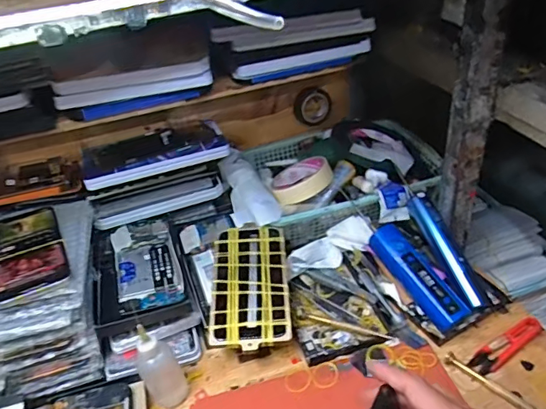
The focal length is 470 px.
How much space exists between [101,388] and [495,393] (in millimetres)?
385

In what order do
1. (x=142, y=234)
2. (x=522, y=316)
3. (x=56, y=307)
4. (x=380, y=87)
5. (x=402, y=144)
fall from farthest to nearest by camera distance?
(x=380, y=87) > (x=402, y=144) > (x=142, y=234) > (x=522, y=316) > (x=56, y=307)

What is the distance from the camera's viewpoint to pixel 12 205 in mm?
563

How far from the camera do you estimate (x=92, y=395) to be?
0.472 m

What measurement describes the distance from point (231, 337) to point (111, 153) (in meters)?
0.286

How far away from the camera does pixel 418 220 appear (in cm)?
58.4

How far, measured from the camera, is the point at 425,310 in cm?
51.4

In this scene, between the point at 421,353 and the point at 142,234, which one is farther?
the point at 142,234

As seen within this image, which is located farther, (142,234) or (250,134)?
(250,134)

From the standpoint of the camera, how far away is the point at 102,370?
0.493 meters

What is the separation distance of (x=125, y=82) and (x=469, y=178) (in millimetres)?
400

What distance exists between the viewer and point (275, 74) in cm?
60.6

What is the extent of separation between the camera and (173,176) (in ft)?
2.020

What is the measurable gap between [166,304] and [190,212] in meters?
0.170

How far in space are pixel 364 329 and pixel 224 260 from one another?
0.575 feet

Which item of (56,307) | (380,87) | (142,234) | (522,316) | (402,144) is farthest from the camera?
(380,87)

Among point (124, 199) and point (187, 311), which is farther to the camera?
point (124, 199)

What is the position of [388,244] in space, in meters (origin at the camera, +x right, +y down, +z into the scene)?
(0.132, 0.046, 0.540)

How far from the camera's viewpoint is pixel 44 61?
49.7 centimetres

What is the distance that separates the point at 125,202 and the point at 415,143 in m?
0.416

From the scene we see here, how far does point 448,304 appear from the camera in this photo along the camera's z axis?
493 mm

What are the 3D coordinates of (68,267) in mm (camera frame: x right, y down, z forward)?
(-204, 63, 472)

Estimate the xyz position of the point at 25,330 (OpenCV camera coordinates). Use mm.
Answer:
(-232, 119, 444)
